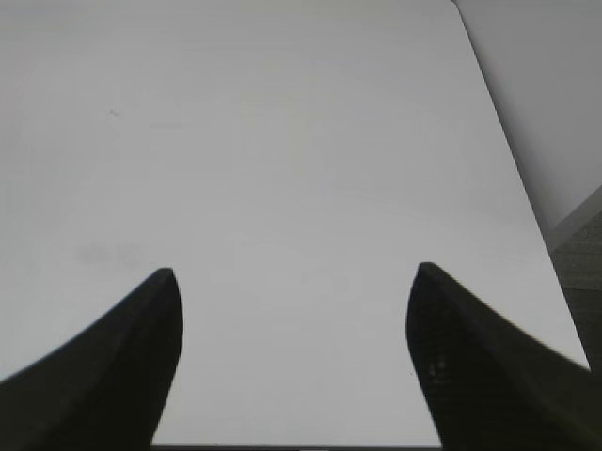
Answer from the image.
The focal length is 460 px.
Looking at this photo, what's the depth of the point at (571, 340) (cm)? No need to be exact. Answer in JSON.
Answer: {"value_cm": 36}
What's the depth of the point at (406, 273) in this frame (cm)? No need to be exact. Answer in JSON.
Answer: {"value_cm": 38}
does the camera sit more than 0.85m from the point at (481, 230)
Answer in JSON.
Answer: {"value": false}
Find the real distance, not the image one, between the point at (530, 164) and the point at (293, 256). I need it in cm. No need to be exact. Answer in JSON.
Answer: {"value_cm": 28}
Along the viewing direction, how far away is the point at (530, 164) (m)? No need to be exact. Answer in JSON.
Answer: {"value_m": 0.48}
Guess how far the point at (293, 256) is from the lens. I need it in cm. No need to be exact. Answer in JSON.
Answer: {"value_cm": 38}
